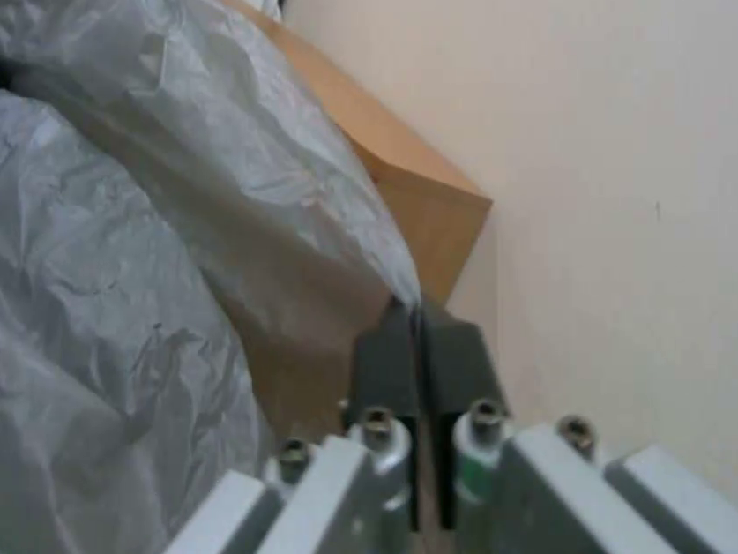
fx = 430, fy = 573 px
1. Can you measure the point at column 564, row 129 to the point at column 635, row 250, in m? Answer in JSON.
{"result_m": 0.146}
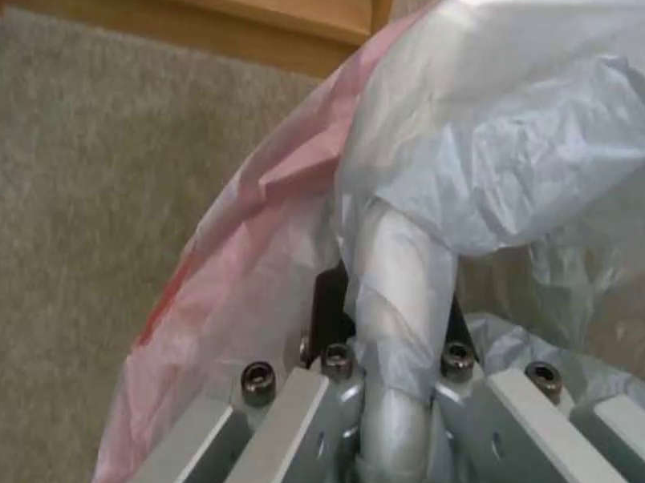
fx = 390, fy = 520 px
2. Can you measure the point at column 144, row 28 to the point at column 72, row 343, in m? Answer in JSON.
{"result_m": 0.241}
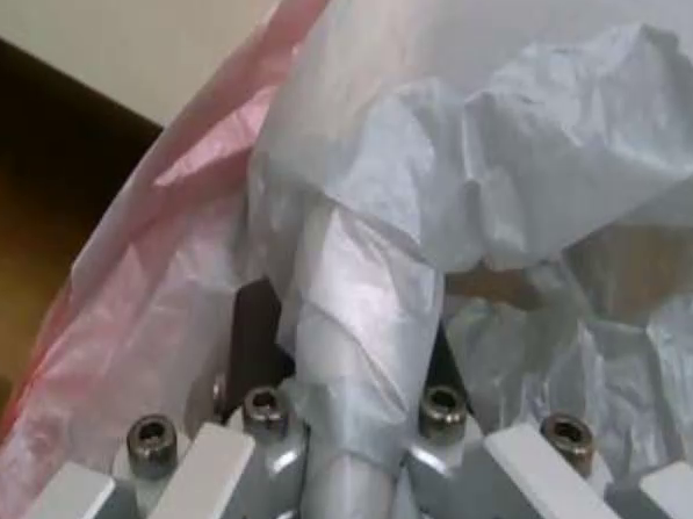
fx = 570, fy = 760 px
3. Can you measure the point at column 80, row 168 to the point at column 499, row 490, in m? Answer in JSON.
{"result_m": 0.568}
